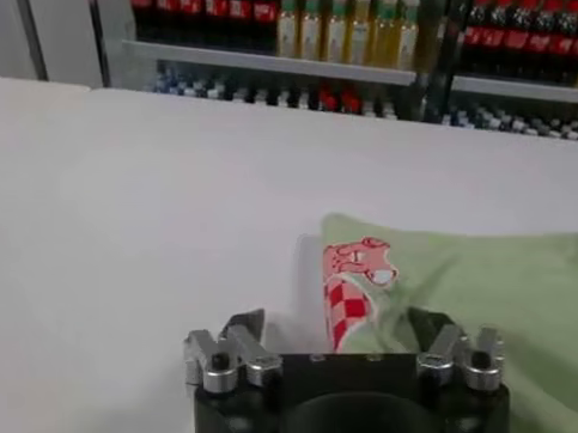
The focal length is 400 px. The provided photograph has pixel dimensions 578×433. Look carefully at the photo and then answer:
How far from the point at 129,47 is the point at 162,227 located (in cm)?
110.6

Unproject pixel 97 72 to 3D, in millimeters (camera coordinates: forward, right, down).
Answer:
(1890, -885, -668)

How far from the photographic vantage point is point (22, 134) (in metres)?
0.441

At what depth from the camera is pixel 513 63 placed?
1.186 metres

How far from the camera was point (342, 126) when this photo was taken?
21.25 inches

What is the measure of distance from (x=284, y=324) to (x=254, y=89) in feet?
4.284

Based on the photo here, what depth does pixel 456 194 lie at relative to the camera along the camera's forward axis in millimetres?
402

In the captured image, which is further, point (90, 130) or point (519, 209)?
point (90, 130)

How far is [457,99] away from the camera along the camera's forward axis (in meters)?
1.456

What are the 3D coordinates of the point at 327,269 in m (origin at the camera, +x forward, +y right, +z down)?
(0.289, 0.028, 0.039)

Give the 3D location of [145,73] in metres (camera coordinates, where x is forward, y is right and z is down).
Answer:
(1.365, -0.482, -0.481)

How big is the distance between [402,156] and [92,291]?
0.359 metres

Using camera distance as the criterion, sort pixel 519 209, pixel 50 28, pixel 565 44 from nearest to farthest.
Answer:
pixel 519 209 → pixel 565 44 → pixel 50 28

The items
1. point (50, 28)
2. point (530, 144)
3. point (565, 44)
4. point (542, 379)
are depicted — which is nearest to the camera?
point (542, 379)

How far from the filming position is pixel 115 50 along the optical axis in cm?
120.0

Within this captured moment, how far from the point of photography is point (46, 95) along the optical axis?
0.544 m

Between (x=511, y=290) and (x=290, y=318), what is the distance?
0.558ft

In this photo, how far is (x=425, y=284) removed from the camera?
11.21 inches

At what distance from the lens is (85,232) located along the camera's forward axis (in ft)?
1.014

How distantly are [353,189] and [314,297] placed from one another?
158 millimetres

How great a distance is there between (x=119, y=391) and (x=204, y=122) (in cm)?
36.8

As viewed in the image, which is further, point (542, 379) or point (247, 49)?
point (247, 49)
